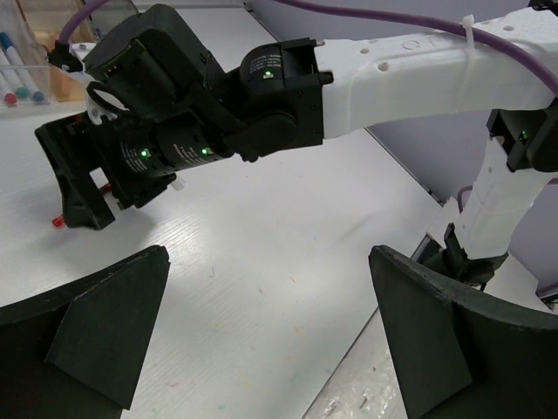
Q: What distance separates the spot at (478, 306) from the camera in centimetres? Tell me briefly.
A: Estimated at 7.8 centimeters.
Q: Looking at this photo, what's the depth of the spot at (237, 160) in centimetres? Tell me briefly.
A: Roughly 54.9 centimeters from the viewpoint.
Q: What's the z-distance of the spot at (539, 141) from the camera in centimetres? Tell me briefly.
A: Approximately 28.8 centimeters.
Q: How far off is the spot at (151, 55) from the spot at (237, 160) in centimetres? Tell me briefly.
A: ~33.4 centimeters
